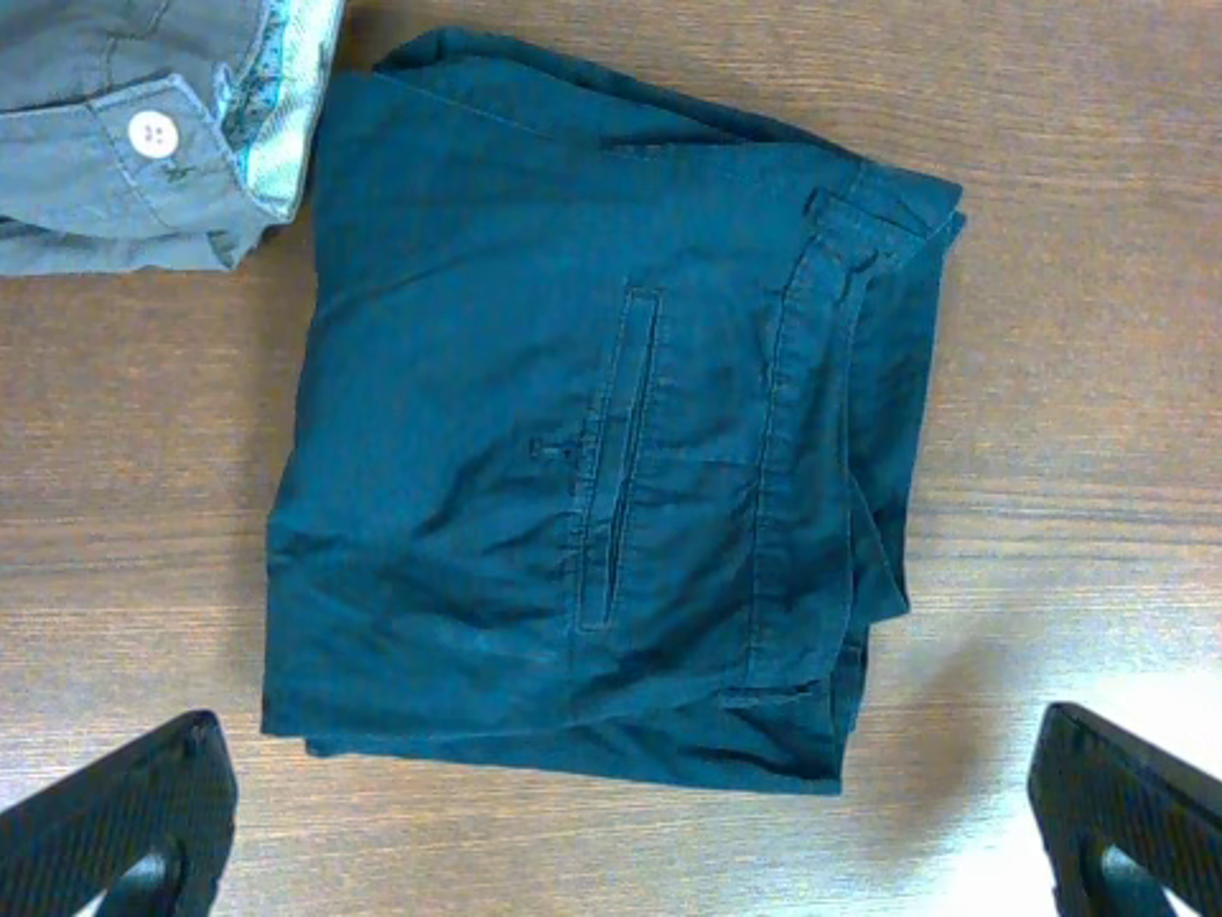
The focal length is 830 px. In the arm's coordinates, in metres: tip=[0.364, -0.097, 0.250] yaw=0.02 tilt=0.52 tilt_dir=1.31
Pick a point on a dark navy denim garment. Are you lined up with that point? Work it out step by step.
Dark navy denim garment: pixel (589, 520)
Where the gripper would land: (542, 572)
Error right in the picture ≈ 0.017 m
Error up in the picture ≈ 0.020 m
Picture right, in the arm's axes = (cos(yaw), sin(yaw)) = (cos(0.02), sin(0.02)) = (1.000, 0.020)
Picture up, in the arm's axes = (-sin(yaw), cos(yaw)) = (-0.020, 1.000)
Move = error right * picture right + error up * picture up = 0.017 * (1.000, 0.020) + 0.020 * (-0.020, 1.000) = (0.017, 0.020) m
Target = tip + move = (0.364, -0.097) + (0.017, 0.020) = (0.381, -0.077) m
Length of the move = sqrt(0.017^2 + 0.020^2) = 0.026 m
Lined up (within 0.02 m)? 0.026 >= 0.02, so no
